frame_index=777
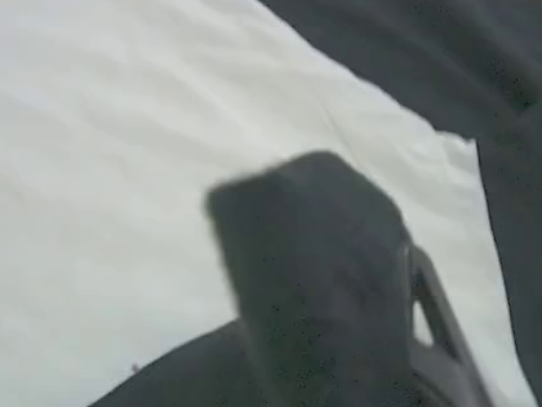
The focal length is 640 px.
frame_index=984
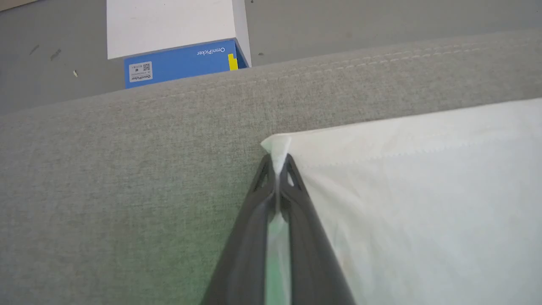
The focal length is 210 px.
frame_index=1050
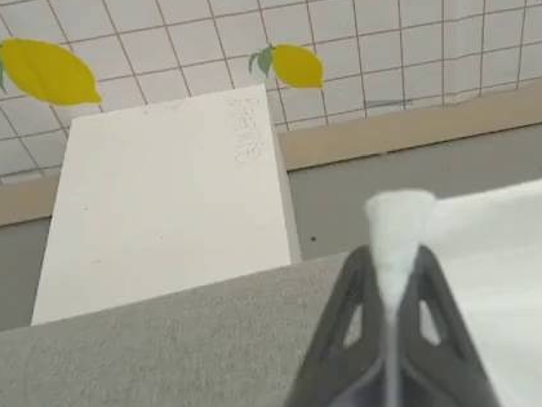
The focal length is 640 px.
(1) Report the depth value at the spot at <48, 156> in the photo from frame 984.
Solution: 11.7 centimetres.
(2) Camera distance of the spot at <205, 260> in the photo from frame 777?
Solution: 21.0 centimetres.
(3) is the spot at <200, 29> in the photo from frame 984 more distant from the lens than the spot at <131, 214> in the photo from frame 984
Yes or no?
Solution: Yes.
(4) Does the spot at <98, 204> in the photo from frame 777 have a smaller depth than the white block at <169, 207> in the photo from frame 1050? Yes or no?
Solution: Yes.
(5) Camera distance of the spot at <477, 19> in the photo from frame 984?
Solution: 45.1 centimetres.
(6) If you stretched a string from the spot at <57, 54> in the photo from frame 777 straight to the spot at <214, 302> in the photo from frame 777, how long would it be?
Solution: 11.8 centimetres.
